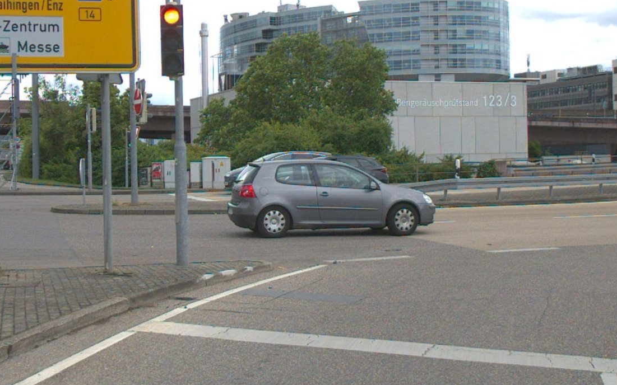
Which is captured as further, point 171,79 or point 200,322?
point 171,79

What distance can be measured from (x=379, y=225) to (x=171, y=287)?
8.54m

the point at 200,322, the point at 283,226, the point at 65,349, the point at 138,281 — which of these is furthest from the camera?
the point at 283,226

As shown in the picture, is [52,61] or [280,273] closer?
[52,61]

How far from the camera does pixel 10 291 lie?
9313mm

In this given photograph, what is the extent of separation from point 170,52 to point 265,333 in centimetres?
499

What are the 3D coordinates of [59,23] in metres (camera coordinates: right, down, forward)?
(-3.02, -1.95, 10.71)

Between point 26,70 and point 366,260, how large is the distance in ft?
19.3

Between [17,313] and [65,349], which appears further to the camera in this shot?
[17,313]

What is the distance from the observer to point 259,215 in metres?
17.2

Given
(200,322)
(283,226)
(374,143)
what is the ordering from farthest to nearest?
(374,143) > (283,226) > (200,322)

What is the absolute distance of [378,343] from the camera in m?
7.53

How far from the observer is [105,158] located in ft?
185

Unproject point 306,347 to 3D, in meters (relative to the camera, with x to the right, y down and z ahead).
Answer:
(-0.02, 1.18, 7.28)

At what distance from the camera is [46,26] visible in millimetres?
10669

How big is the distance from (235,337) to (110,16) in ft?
16.2

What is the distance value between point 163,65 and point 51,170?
5265 cm

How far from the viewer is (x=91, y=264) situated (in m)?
13.3

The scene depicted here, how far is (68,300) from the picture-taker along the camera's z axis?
28.9 feet

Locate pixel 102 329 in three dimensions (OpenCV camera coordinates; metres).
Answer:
(-1.79, 1.13, 7.78)

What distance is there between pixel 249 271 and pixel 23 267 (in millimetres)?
3459

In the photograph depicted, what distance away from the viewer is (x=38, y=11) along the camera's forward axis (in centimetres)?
1062

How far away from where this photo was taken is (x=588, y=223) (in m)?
20.8
